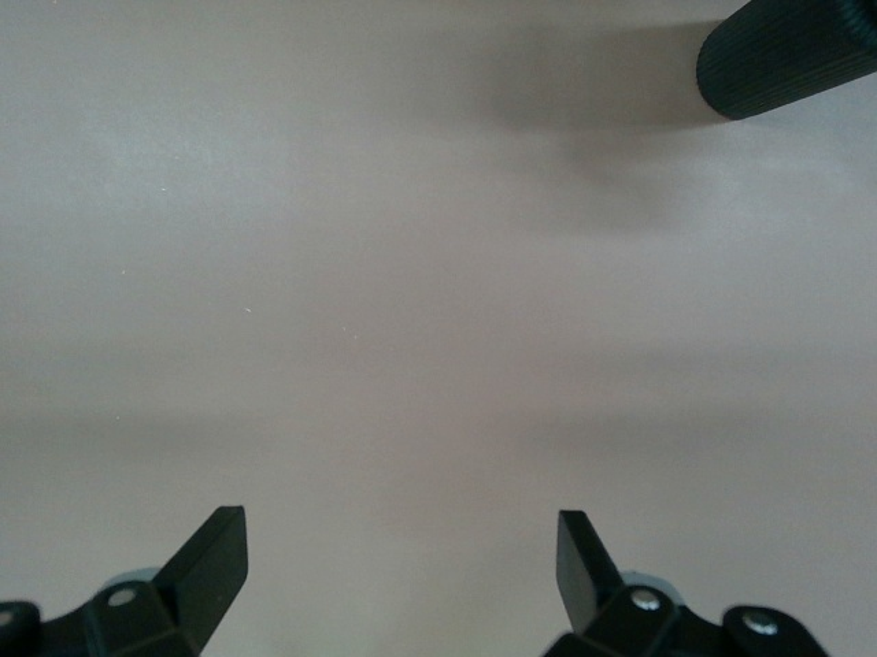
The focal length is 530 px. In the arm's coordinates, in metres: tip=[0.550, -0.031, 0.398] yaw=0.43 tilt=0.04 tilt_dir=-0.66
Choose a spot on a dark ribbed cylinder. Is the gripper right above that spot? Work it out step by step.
Dark ribbed cylinder: pixel (781, 51)
Where the gripper would land: (421, 330)
Offset right in the picture ≈ 0.275 m
Offset up in the picture ≈ 0.230 m
Picture right, in the arm's axes = (cos(yaw), sin(yaw)) = (cos(0.43), sin(0.43)) = (0.909, 0.417)
Picture up, in the arm's axes = (-sin(yaw), cos(yaw)) = (-0.417, 0.909)
Move = offset right · picture right + offset up · picture up = 0.275 · (0.909, 0.417) + 0.230 · (-0.417, 0.909) = (0.154, 0.324) m
New position = tip + move = (0.550, -0.031) + (0.154, 0.324) = (0.704, 0.293) m
Distance to move = √(0.154² + 0.324²) = 0.359 m
Lined up (within 0.02 m)? 0.359 ≥ 0.02, so no
